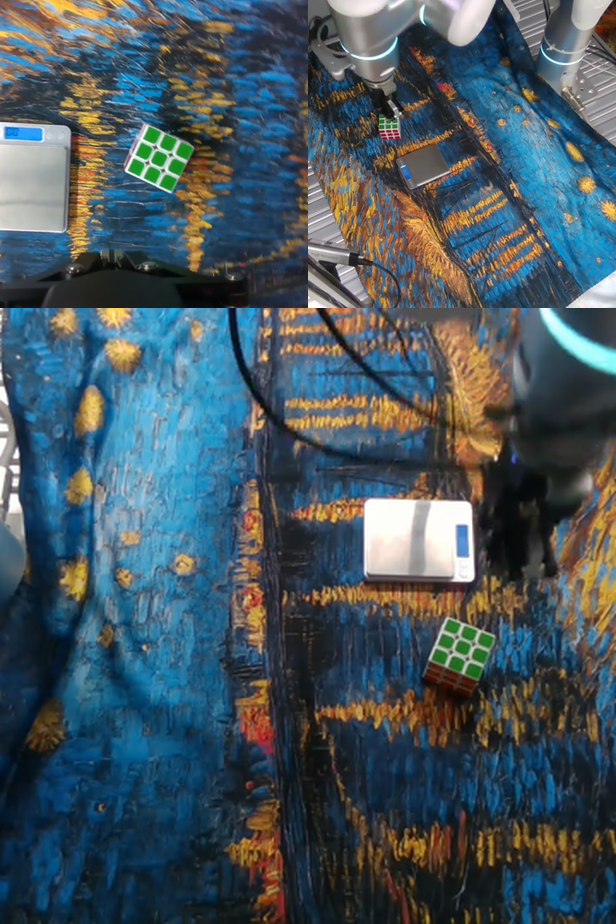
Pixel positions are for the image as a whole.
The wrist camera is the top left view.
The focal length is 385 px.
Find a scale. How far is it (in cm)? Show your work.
Position in the image: (21, 174)
Edges: (19, 230), (24, 123)
Span in the image = sqrt((24 - 19)**2 + (230 - 123)**2) = 107 px
Actual span ~ 12.4 cm
Depth = focal length * actual span / span in the image = 385 * 12.4 / 107 = 44.6 cm
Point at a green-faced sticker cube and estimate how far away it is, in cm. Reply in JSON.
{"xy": [158, 158], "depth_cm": 40.0}
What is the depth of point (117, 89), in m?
0.44
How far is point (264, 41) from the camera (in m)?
0.44
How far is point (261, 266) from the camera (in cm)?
47.4
